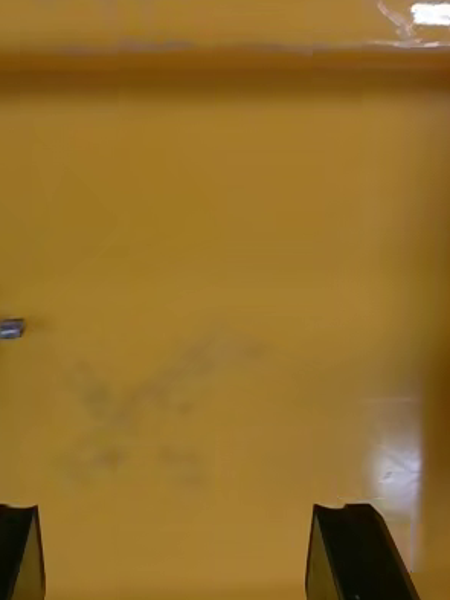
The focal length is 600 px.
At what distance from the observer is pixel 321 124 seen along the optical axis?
0.219m

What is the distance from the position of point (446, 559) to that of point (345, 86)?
0.716ft

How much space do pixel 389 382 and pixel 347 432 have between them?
0.028m

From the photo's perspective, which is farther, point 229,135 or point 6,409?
point 6,409

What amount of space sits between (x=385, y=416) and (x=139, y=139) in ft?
0.505

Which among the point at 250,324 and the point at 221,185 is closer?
the point at 221,185

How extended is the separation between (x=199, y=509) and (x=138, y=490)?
0.092ft

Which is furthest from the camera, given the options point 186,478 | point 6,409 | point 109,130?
point 186,478

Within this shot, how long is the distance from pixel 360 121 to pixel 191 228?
0.074 metres

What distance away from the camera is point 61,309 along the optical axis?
23.1 cm

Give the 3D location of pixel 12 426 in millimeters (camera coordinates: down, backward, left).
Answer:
(51, -245, 86)

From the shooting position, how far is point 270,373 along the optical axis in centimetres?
25.2

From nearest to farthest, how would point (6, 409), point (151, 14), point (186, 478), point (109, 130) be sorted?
point (151, 14), point (109, 130), point (6, 409), point (186, 478)

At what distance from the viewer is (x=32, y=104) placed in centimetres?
20.2

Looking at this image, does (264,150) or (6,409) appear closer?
(264,150)

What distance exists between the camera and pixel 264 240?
23.2cm

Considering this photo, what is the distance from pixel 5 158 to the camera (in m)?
0.208

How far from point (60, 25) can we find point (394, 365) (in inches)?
7.37

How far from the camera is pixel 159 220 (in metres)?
0.223

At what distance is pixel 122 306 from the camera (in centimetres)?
23.3

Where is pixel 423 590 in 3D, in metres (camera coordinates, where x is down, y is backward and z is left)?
(0.133, -0.302, -0.091)

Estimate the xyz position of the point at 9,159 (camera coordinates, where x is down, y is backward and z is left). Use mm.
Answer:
(-50, -208, 78)

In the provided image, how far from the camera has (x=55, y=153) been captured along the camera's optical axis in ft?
0.688
